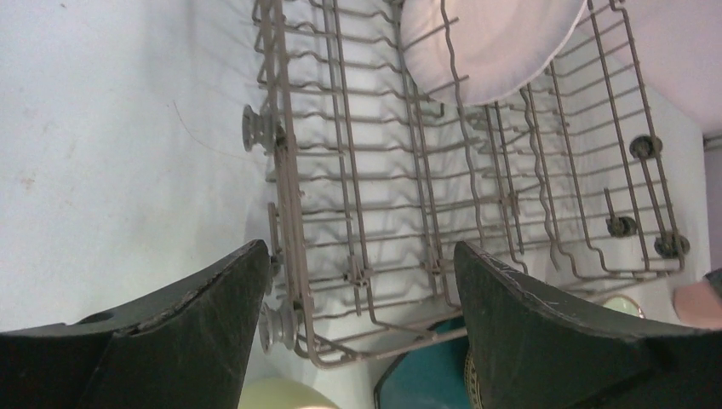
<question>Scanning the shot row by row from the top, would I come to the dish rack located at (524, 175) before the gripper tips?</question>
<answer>Yes.</answer>
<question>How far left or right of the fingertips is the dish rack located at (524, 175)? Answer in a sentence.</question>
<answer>Measured sideways from the fingers, the position of the dish rack is 0.202m right.</answer>
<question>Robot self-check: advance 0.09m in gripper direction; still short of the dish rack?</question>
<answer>yes</answer>
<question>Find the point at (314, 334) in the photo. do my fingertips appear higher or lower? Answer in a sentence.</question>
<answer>In the photo, the fingertips appear higher than the point at (314, 334).</answer>
